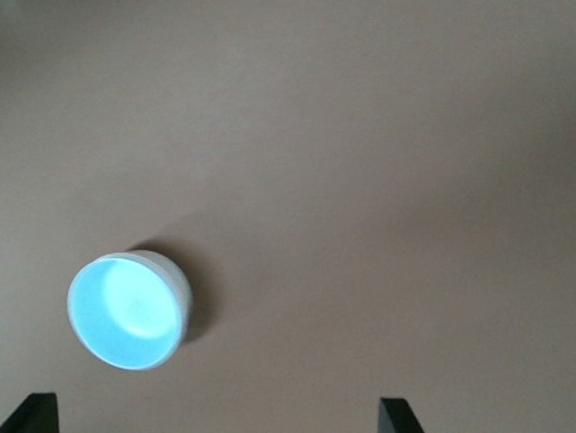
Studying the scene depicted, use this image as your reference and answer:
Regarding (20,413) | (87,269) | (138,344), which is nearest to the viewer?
(20,413)

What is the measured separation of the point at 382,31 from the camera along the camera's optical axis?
472 mm

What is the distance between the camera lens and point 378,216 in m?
0.516

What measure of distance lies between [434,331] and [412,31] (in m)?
0.277

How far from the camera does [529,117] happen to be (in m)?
0.464

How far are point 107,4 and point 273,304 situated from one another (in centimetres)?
33.7

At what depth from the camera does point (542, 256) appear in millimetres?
493

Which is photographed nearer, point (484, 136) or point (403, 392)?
point (484, 136)

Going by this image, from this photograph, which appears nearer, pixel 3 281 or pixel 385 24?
pixel 385 24

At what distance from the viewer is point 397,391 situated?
1.832 ft

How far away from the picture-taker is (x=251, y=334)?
577 mm

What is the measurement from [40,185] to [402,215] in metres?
0.383

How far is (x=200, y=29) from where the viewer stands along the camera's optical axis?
0.504m

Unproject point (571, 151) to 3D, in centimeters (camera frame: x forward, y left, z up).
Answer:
(46.5, -23.4, 5.4)

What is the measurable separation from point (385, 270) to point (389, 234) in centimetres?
3.6

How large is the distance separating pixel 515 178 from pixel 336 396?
0.280 meters

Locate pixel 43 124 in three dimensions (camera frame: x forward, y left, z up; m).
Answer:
(0.563, 0.258, 0.097)

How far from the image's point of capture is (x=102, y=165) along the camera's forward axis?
1.844 ft

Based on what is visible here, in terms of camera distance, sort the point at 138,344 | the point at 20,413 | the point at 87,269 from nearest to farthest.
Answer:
1. the point at 20,413
2. the point at 87,269
3. the point at 138,344

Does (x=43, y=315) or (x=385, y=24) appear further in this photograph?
(x=43, y=315)

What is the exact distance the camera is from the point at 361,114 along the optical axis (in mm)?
494

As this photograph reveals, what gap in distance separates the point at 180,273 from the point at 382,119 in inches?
9.71

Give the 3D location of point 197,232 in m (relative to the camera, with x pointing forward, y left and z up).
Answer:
(0.559, 0.093, -0.016)
